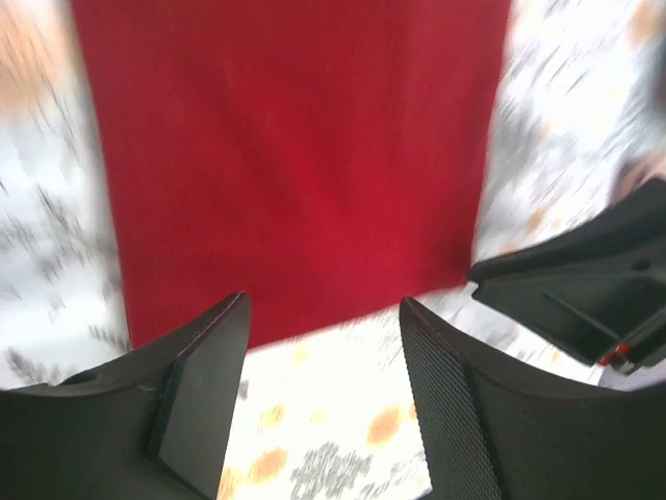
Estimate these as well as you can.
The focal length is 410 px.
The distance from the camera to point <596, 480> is 0.044 m.
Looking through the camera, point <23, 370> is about 0.162 m away.
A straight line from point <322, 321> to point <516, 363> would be 0.164 m long.
